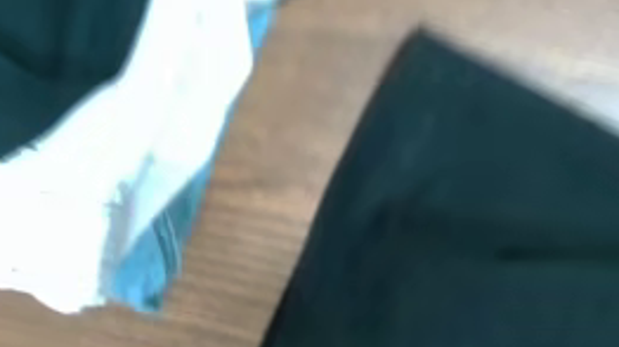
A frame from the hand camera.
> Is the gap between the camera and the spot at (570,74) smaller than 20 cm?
No
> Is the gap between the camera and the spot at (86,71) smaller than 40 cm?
Yes
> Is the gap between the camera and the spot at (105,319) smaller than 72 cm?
Yes
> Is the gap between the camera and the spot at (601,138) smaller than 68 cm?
Yes
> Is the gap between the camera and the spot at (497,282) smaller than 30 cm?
No
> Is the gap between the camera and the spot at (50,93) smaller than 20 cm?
No
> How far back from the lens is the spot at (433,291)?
Approximately 38.4 cm
